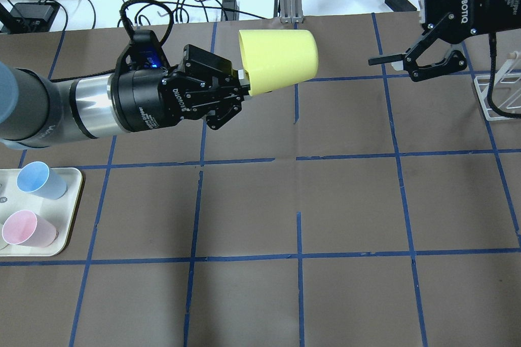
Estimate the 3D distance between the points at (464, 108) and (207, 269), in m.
0.749
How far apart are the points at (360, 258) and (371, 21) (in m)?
0.694
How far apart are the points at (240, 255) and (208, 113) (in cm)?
41.6
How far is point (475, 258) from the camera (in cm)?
76.6
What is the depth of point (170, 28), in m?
1.092
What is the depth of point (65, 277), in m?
0.796
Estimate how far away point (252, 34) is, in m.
0.391
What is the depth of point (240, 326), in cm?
73.5
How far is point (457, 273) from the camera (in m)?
0.749
